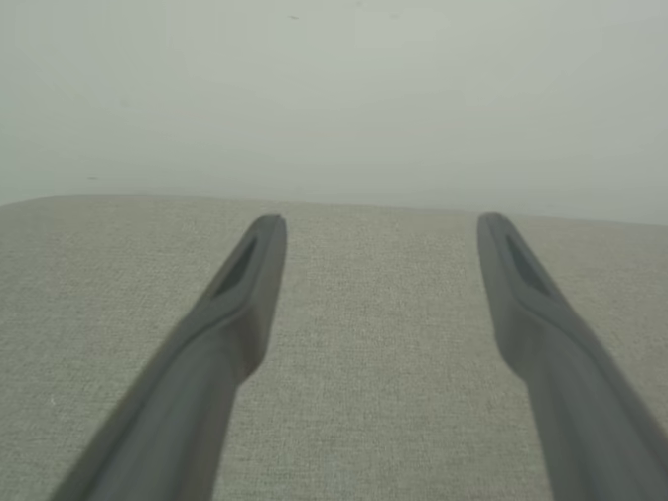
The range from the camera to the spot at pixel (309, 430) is 28.1 cm.
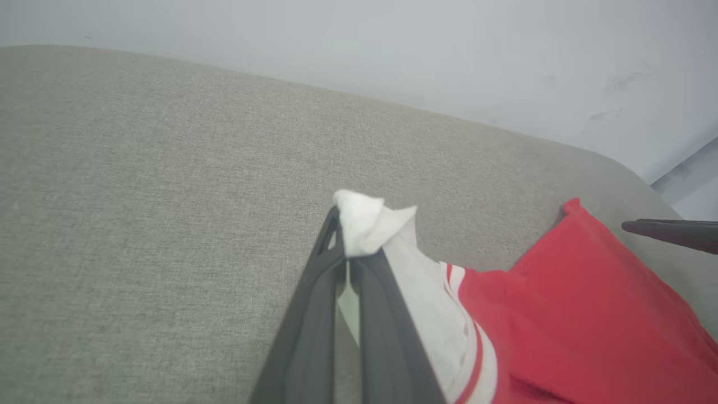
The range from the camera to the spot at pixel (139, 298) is 15.7 cm.
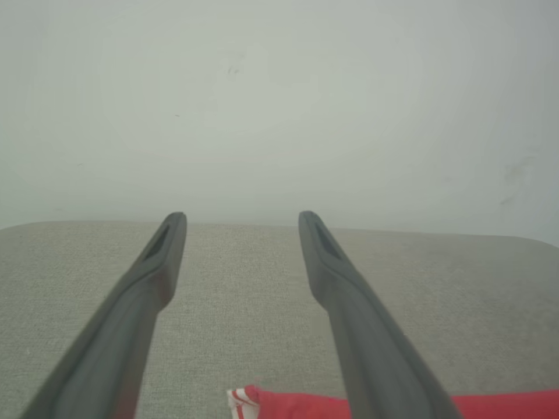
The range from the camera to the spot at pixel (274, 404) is 23.1 cm.
